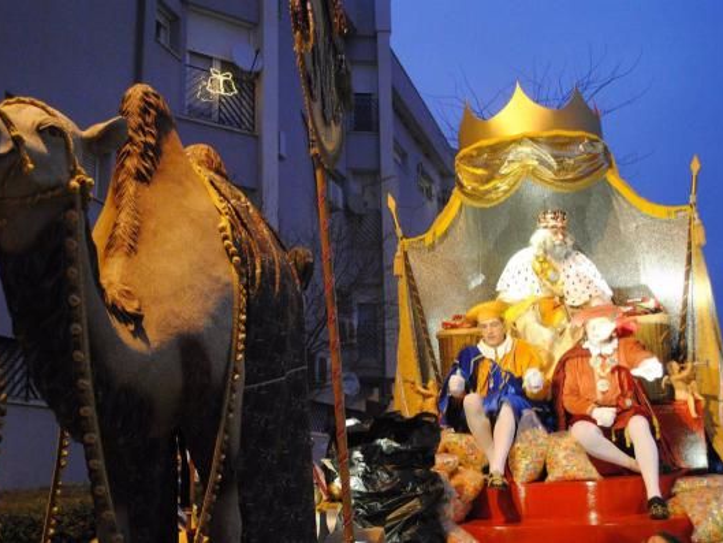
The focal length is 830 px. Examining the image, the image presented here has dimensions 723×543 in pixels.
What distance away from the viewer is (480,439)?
20.6 feet

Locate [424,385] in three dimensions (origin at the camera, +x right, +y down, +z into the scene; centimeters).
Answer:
(64, 115, 847)

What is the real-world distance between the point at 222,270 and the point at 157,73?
497 inches

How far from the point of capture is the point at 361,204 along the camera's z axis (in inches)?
896

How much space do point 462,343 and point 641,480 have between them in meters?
2.26

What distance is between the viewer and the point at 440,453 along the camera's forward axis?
6.30 metres

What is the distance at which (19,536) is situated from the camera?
695 centimetres

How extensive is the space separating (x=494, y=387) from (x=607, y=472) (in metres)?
1.01

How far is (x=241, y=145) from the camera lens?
55.0 feet

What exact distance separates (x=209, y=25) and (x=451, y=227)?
9755 mm

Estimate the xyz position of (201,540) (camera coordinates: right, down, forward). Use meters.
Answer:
(-0.45, 0.77, 2.35)

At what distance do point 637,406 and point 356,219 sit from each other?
55.4ft

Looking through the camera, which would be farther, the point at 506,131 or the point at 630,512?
the point at 506,131

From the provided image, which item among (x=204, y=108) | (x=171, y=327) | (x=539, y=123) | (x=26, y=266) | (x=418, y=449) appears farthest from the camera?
(x=204, y=108)

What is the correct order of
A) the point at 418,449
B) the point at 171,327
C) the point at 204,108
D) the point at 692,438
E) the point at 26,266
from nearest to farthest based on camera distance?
1. the point at 26,266
2. the point at 171,327
3. the point at 418,449
4. the point at 692,438
5. the point at 204,108

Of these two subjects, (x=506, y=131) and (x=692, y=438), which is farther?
(x=506, y=131)

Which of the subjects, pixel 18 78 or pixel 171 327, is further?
pixel 18 78

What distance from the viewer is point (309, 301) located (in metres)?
16.6

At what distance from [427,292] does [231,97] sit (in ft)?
31.5

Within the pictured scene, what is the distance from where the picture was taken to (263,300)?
8.67ft

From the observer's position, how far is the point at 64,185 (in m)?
1.98

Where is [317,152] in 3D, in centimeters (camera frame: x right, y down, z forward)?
(-17, -46, 319)

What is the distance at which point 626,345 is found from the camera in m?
6.55
